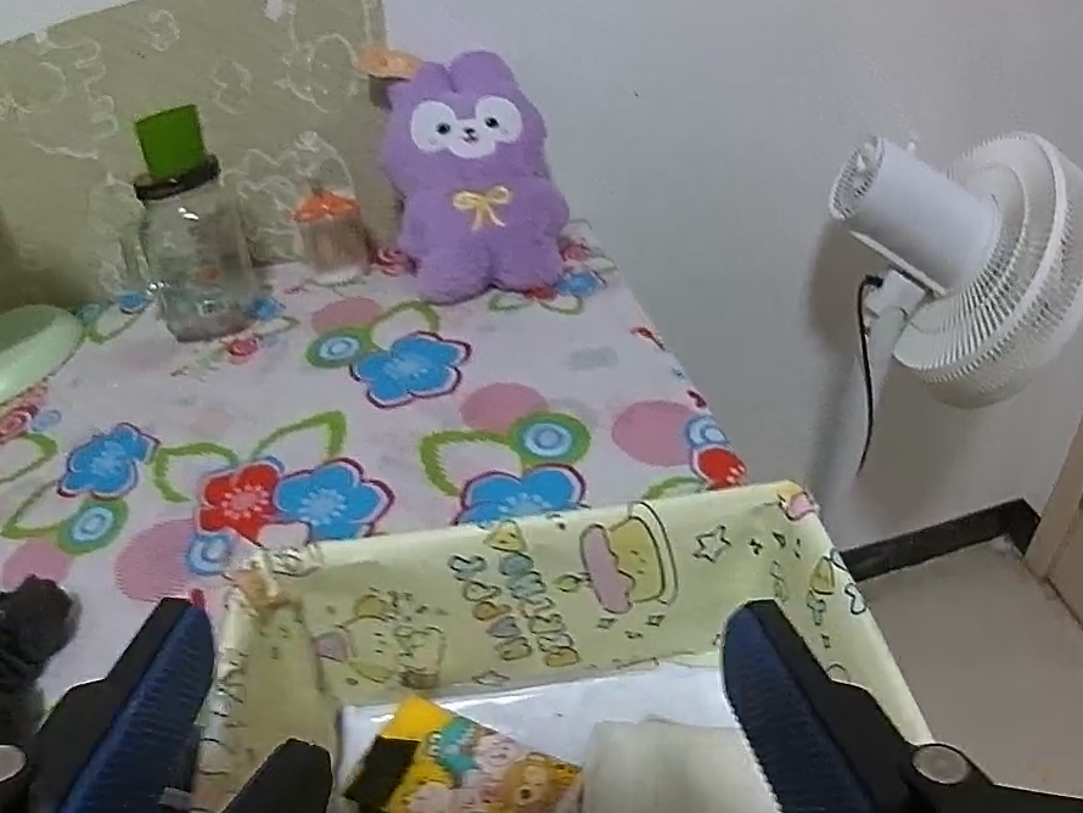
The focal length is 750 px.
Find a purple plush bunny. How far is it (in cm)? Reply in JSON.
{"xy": [461, 155], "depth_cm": 57.2}
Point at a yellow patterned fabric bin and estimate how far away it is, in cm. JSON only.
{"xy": [326, 627], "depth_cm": 25.9}
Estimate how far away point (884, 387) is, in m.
0.70
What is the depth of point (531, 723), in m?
0.27
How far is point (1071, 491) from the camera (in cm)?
98.8
